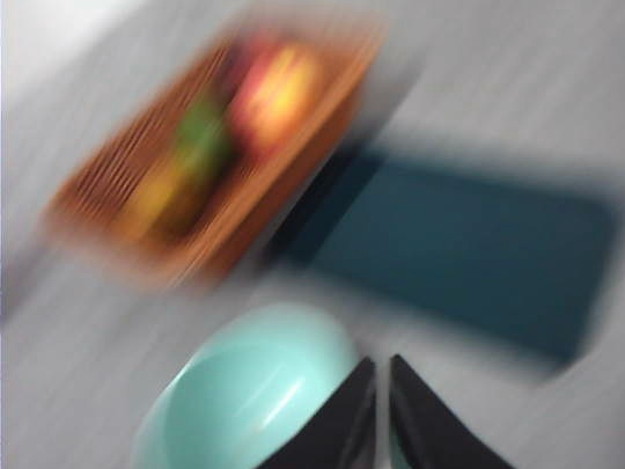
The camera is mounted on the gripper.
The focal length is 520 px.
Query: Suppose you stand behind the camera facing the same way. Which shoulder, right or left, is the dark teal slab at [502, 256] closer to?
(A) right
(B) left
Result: (A)
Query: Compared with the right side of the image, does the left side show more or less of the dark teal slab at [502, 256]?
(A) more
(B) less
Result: (B)
